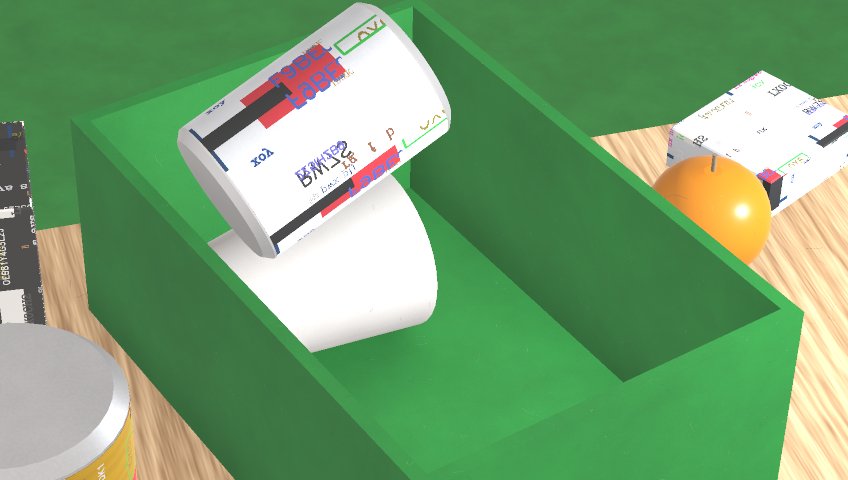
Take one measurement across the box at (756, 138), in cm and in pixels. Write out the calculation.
Actual size ≈ 8.2 cm
Endpoints: (698, 110), (832, 174)
Size in the image = √((832 - 698)² + (174 - 110)²) = 148 px
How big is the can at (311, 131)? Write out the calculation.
Actual size ≈ 12.1 cm
Endpoints: (213, 203), (420, 53)
Size in the image = √((420 - 213)² + (203 - 53)²) = 256 px
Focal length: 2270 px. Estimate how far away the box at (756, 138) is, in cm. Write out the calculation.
Distance from the camera = focal length × actual size / size in the image = 2270 × 8.2 / 148 = 125.8 cm
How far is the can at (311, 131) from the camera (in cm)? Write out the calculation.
Distance from the camera = focal length × actual size / size in the image = 2270 × 12.1 / 256 = 107.3 cm
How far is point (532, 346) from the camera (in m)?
1.14
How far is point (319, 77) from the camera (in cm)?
102.8
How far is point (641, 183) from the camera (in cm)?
105.4
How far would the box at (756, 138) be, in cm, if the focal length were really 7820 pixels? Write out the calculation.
Distance from the camera = focal length × actual size / size in the image = 7820 × 8.2 / 148 = 433.3 cm
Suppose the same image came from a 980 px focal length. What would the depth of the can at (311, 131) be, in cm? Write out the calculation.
Distance from the camera = focal length × actual size / size in the image = 980 × 12.1 / 256 = 46.3 cm
